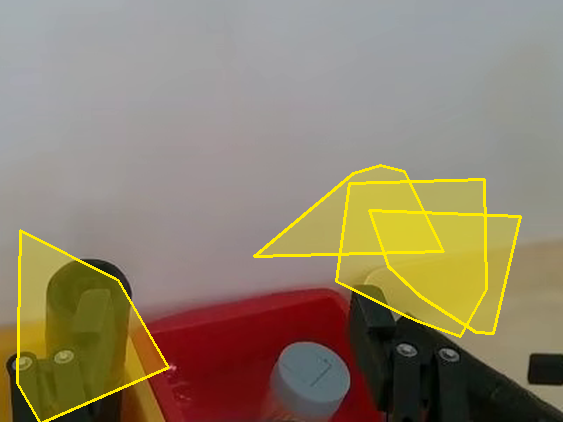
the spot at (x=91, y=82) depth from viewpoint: 11.0 in
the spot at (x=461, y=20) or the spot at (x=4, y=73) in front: the spot at (x=4, y=73)
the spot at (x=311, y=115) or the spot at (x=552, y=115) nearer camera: the spot at (x=311, y=115)
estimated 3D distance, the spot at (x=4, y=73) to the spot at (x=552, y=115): 17.1 in
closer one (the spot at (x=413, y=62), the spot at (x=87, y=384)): the spot at (x=87, y=384)
